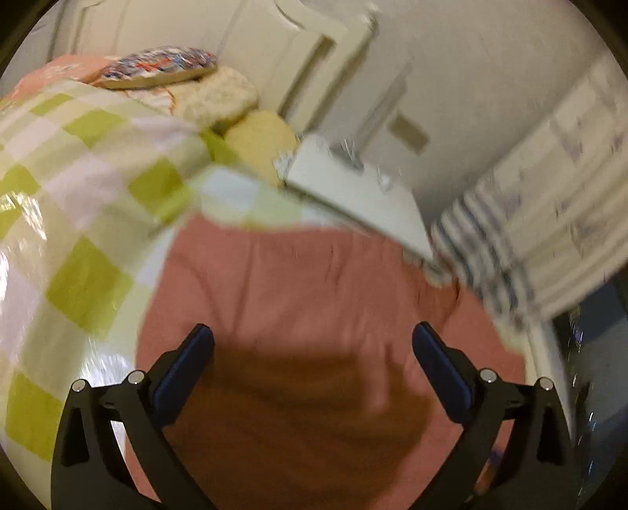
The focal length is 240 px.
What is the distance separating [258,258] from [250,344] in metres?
0.062

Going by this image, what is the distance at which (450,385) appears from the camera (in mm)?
70

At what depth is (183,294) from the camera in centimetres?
13.0

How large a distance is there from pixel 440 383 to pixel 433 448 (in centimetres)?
15.6

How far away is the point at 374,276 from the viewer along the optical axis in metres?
0.236

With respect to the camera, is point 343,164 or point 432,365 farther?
point 343,164

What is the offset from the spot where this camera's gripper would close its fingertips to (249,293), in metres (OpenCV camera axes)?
(-0.041, -0.013, 0.024)

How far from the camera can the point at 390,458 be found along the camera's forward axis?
0.438 ft

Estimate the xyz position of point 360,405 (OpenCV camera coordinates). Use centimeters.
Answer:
(3.5, 10.7, 15.2)

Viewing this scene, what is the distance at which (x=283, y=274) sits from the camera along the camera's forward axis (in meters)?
0.176

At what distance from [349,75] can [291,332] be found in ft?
2.848

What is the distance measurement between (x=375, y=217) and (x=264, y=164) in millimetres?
344

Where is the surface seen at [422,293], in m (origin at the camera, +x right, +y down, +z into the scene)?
(0.132, 0.041, 0.272)

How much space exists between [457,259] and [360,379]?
2.518 ft

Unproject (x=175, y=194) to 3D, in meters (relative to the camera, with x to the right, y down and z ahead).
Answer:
(-0.131, -0.063, 0.200)

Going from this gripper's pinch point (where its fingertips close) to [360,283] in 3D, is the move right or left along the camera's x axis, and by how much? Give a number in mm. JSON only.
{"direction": "right", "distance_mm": 44}

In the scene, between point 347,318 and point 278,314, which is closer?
point 278,314

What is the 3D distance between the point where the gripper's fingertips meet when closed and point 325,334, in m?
0.046

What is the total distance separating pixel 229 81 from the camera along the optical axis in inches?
22.62

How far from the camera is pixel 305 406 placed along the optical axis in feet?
0.452

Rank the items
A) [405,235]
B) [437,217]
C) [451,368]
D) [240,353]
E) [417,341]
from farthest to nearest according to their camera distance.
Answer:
[437,217], [405,235], [240,353], [417,341], [451,368]

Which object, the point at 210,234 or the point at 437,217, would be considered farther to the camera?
the point at 437,217

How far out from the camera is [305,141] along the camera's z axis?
2.527 ft

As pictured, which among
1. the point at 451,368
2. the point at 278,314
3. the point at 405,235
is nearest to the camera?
the point at 451,368

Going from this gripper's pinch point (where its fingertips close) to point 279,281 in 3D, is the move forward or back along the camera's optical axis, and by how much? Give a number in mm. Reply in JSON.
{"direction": "forward", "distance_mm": 40}

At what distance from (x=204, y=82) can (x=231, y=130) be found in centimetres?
18.5

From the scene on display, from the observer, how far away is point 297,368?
0.146 m
